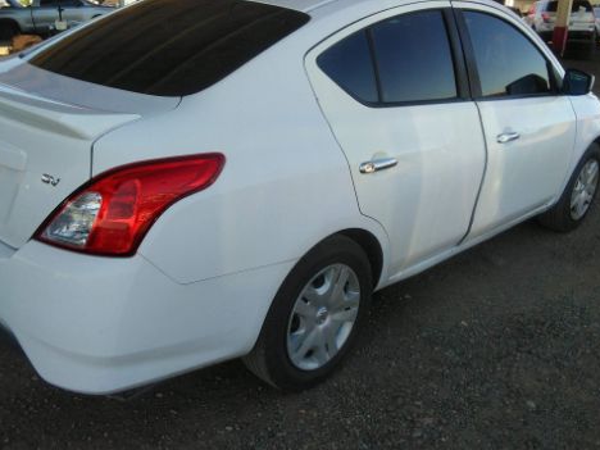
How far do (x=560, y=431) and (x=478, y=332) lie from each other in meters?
0.75

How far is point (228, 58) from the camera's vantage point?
226 centimetres

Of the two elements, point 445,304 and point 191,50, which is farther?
point 445,304

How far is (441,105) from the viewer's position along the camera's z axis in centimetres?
287

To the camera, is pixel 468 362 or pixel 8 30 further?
pixel 8 30

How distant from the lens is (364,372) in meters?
2.78

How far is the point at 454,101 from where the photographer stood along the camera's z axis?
2.96 m

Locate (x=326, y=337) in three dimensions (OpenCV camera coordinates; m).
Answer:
(0.11, 0.47, 2.61)

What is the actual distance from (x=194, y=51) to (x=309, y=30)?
0.46 m

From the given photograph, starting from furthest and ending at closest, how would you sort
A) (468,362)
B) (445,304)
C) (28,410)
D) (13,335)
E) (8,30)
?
(8,30), (445,304), (468,362), (28,410), (13,335)

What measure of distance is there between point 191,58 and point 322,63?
1.65 feet

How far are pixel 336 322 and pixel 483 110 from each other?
132 centimetres

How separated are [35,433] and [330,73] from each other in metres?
1.75

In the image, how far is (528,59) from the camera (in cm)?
364

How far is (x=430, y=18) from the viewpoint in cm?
293

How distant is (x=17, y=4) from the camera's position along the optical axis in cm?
2269

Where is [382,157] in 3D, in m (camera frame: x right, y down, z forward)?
(0.33, -0.27, 2.51)

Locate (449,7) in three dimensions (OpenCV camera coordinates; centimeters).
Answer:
(73, -106, 305)

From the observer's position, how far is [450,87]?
2977 millimetres

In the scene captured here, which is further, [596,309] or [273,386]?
[596,309]

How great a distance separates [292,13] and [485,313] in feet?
6.16

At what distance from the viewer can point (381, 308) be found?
3.36 meters

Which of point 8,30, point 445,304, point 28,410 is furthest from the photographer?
point 8,30
